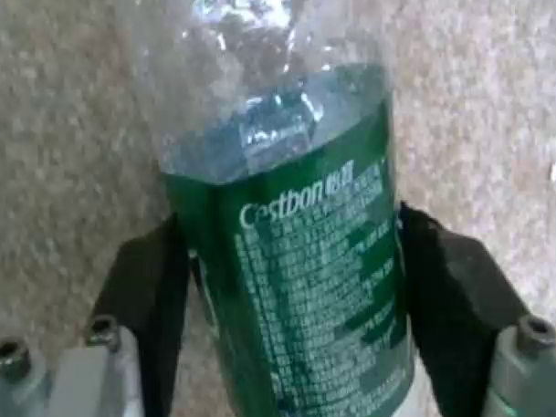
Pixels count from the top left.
<question>Is it the surface at (49, 115) or the surface at (529, 395) that's farther from the camera?
(a) the surface at (49, 115) (b) the surface at (529, 395)</question>
<answer>a</answer>
<question>Between the surface at (49, 115) and the surface at (381, 317), how far is it?
(a) 9 centimetres (b) 4 centimetres (c) 2 centimetres (d) 19 centimetres</question>
<answer>a</answer>
<question>Find the distance between the surface at (381, 317) and the camera.
(a) 11 centimetres (b) 102 centimetres (c) 48 centimetres (d) 23 centimetres</question>
<answer>a</answer>
